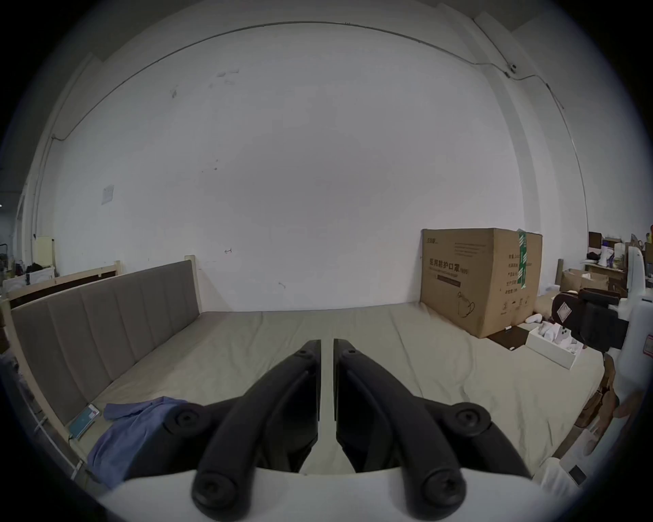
Which would the camera see as farther away: point column 279, row 343 or point column 182, row 255?
(1) point column 279, row 343 (2) point column 182, row 255

(2) point column 182, row 255

So how far away from us is point column 388, row 209 in this picture?
(1) 1918mm (2) 1159mm

(2) 1159mm

how far away is point column 279, row 343 from point column 182, row 255
(1) 1938mm (2) 921mm (3) 1336mm (4) 2812mm

(2) 921mm

what's the real distance point column 374, row 218 to point column 222, row 143
(1) 1128mm (2) 570mm

(1) 1128mm

Tell me the distance between point column 388, row 209 and point column 403, row 146.
(1) 108mm (2) 51mm (3) 476mm (4) 227mm

(3) 476mm

